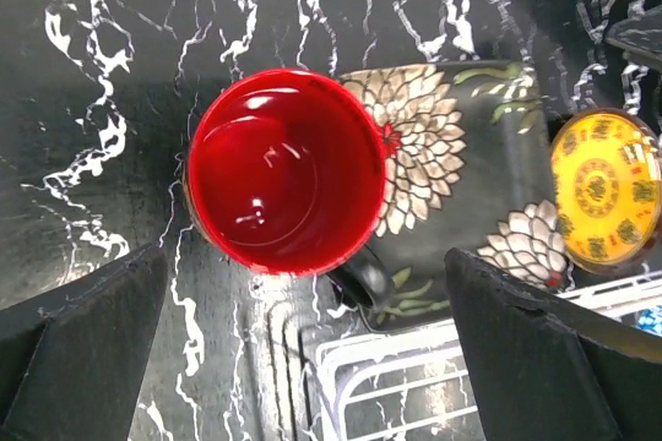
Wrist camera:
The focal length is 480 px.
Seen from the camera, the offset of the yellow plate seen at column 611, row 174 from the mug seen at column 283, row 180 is 30.0 cm to the right, 1.0 cm up and 12.4 cm forward.
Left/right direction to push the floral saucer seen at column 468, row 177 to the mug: left.
